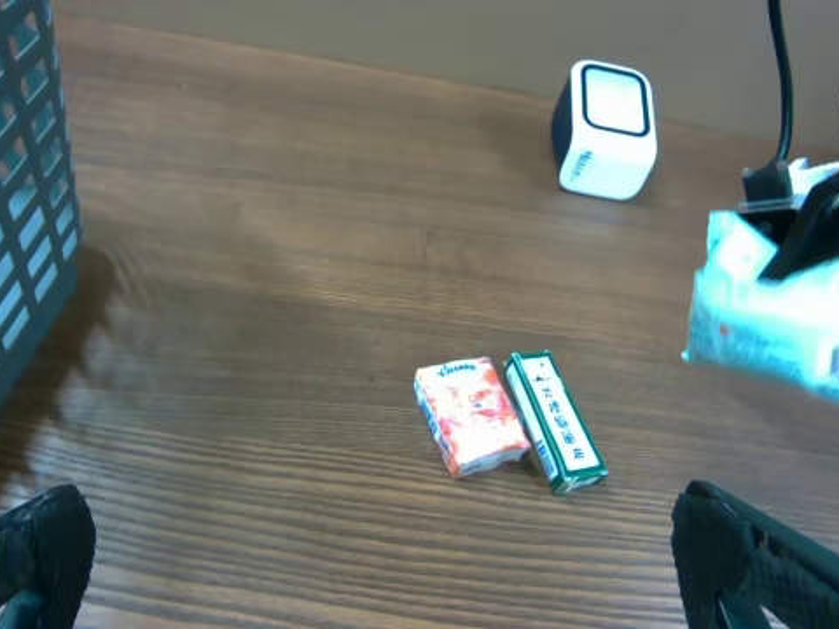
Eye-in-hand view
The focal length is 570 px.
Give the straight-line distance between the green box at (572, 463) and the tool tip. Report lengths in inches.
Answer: Around 11.4 in.
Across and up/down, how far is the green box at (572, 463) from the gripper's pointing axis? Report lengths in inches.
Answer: Right: 4.6 in and down: 6.5 in.
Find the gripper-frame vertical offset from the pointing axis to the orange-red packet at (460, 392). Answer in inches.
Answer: Down: 5.3 in.
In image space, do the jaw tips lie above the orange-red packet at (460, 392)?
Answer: Nope.
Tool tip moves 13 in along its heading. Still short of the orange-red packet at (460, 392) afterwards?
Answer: Nope.
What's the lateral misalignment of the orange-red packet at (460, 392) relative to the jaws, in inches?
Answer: Right: 1.9 in.
